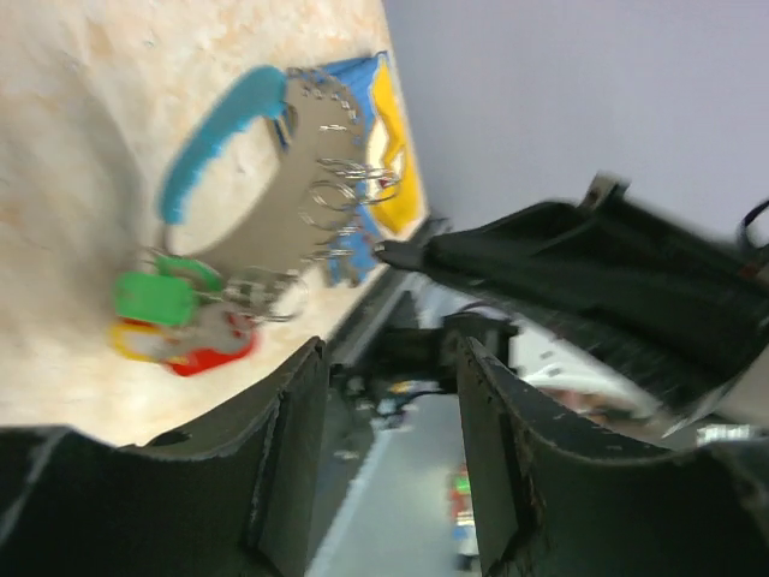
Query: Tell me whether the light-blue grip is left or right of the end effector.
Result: Left
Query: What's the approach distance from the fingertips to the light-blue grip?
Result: ~5.2 inches
